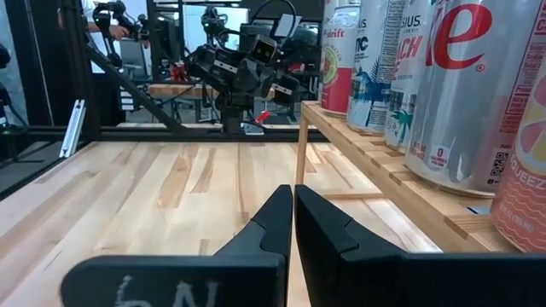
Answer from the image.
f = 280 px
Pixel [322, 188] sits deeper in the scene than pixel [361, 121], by 200 millimetres.
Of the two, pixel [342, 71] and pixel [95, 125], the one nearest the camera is pixel [342, 71].
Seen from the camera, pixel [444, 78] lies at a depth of 152 millimetres.
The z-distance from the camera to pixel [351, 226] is 71 millimetres.
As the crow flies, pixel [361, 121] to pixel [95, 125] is 657 millimetres.
